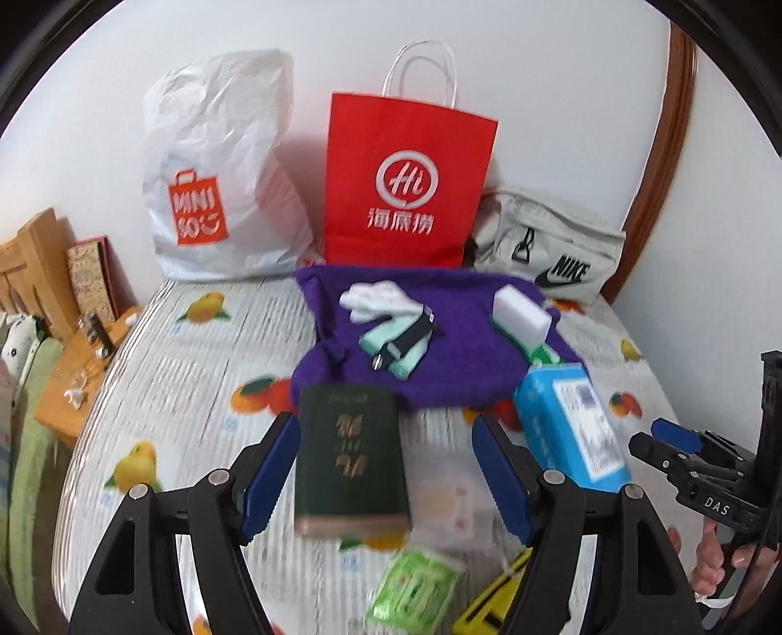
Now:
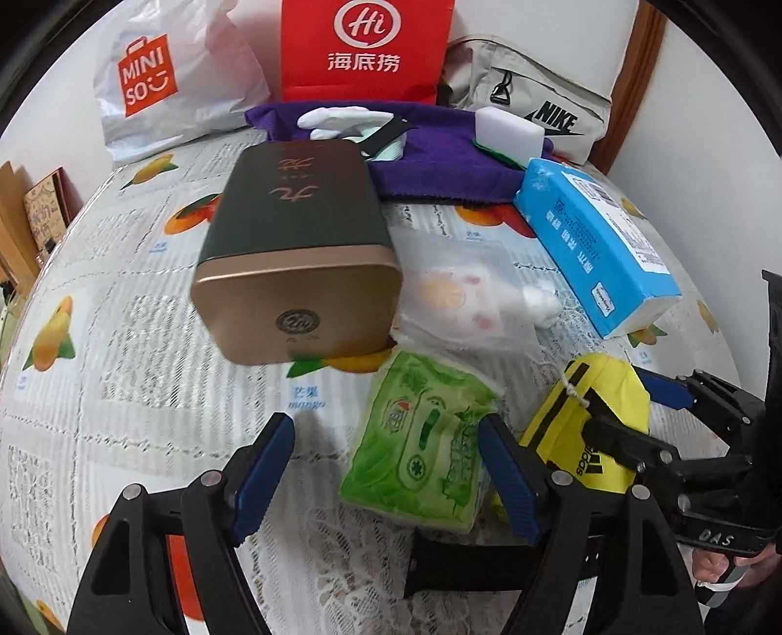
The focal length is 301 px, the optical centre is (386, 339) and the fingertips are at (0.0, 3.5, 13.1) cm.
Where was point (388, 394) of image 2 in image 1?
[395, 572]
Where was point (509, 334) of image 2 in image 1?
[475, 537]
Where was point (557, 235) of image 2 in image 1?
[537, 439]
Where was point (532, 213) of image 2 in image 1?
[523, 411]
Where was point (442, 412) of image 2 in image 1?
[424, 582]
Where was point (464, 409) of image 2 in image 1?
[436, 581]
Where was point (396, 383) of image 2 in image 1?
[402, 567]
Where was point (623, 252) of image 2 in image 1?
[579, 468]
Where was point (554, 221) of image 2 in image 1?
[537, 427]
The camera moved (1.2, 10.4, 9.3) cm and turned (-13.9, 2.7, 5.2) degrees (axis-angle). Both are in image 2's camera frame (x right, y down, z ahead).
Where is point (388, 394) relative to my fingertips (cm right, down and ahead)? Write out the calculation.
Same point in image 1: (395, 572)
Lens distortion: too large to triangulate
Depth: about 11.4 cm
Right of the camera = (x - centre x) * depth / focal length = (388 - 386) * 11.4 / 301 = 0.1 cm
Down from the camera = (y - centre y) * depth / focal length = (394 - 339) * 11.4 / 301 = 2.1 cm
From the fingertips = (right, down, depth) - fingertips = (0.1, 2.1, 11.4) - (0.0, 3.5, 13.1) = (0.1, -1.4, -1.7) cm
Between the fingers? maybe
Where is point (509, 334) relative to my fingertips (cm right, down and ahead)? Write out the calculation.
Same point in image 1: (475, 537)
Lens distortion: too large to triangulate
Depth: about 14.7 cm
Right of the camera: about 6.4 cm
Down from the camera: about -0.3 cm
From the fingertips = (right, down, depth) - fingertips = (6.4, -0.3, 14.7) - (0.0, 3.5, 13.1) = (6.4, -3.8, 1.6) cm
Between the fingers? no
